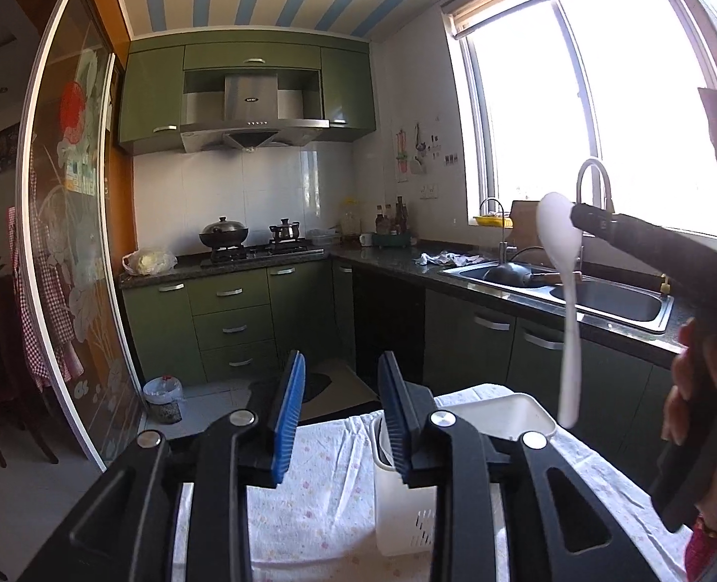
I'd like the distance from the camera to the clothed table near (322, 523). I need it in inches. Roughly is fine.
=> 11 in or so.
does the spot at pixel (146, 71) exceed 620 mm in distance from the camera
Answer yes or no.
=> yes
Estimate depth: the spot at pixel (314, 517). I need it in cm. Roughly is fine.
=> Roughly 28 cm.
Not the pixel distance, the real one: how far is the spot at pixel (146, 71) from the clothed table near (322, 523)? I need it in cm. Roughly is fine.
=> They're about 229 cm apart.
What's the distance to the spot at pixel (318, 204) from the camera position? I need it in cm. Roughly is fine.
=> 234 cm from the camera.
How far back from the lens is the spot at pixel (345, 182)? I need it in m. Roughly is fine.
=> It's roughly 2.41 m from the lens.
